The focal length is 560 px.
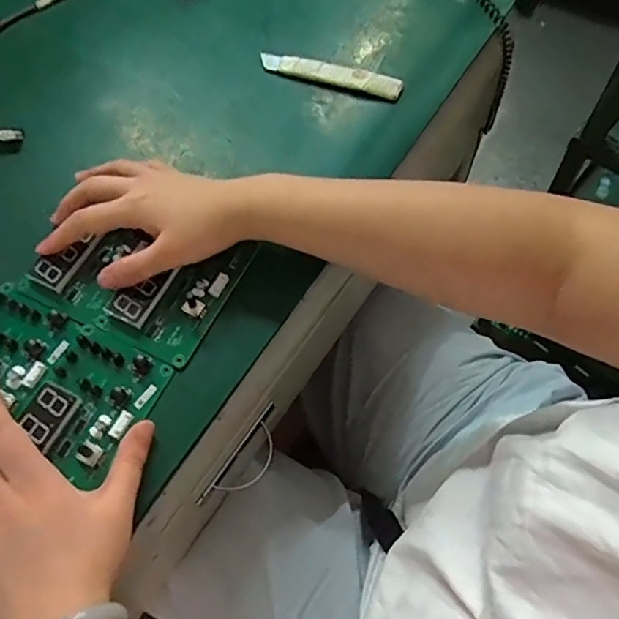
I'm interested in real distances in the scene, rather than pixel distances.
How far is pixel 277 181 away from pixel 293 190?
0.017 m

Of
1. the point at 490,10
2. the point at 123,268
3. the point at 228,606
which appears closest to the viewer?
the point at 123,268

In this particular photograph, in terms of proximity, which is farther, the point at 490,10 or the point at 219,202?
the point at 490,10

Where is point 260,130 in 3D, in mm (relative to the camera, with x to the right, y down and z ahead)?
(-44, -159, 493)

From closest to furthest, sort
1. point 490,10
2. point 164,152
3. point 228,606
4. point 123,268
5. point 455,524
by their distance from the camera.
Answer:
point 455,524 → point 123,268 → point 228,606 → point 164,152 → point 490,10

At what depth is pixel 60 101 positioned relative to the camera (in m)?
0.529

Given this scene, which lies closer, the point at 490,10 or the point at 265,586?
the point at 265,586

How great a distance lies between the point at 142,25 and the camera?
566 mm

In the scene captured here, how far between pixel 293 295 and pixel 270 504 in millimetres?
191

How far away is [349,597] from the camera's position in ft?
1.453

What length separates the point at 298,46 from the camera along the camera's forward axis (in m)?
0.550

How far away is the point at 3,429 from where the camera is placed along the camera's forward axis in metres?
0.340

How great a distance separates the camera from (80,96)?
531 mm

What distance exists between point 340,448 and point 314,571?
0.204 metres

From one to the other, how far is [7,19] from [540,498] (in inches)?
24.95

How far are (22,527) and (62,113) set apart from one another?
0.379 meters

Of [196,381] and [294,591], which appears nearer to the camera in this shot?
[196,381]

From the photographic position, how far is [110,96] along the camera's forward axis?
52.7 cm

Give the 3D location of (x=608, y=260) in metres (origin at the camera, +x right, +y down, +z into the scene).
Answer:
(0.165, -0.027, 0.307)

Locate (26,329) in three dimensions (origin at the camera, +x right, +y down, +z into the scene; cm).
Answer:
(-20.6, 1.5, 40.5)

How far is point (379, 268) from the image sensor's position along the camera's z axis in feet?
1.251

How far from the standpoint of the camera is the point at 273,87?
51.5 cm

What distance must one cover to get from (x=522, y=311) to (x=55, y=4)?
1.811ft
